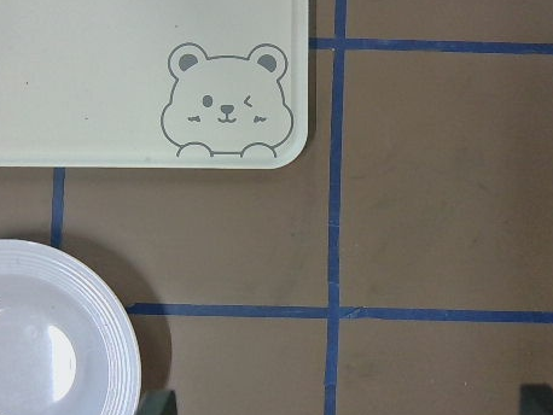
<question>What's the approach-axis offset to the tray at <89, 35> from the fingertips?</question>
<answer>Along the gripper's pointing direction, the tray at <89, 35> lies ahead of the fingertips by 35.9 cm.</answer>
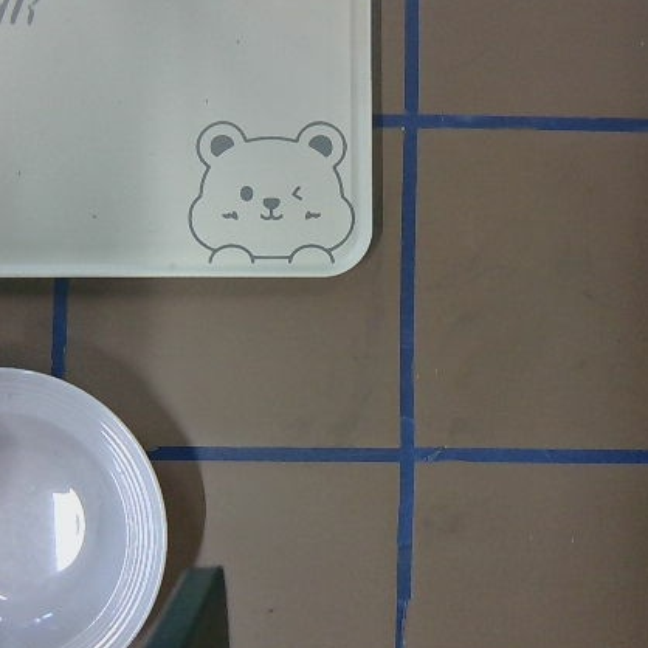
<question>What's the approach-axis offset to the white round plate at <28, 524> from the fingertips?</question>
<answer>Along the gripper's pointing direction, the white round plate at <28, 524> lies ahead of the fingertips by 32.8 cm.</answer>
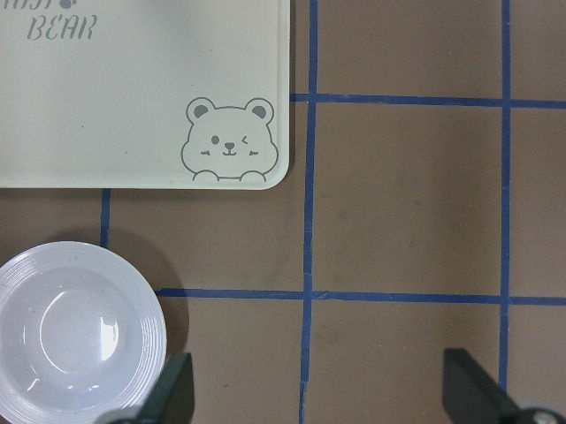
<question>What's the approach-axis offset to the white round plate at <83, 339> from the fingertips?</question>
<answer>Along the gripper's pointing direction, the white round plate at <83, 339> lies ahead of the fingertips by 31.5 cm.</answer>
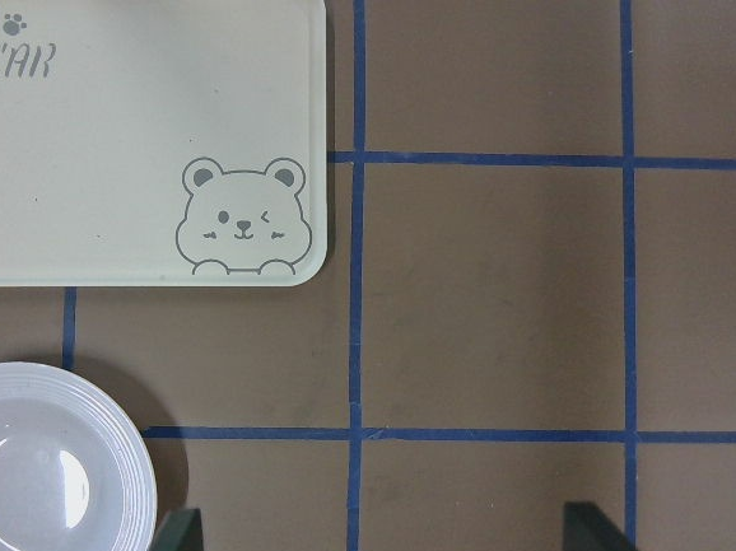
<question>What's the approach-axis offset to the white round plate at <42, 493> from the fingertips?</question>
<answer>Along the gripper's pointing direction, the white round plate at <42, 493> lies ahead of the fingertips by 32.3 cm.</answer>
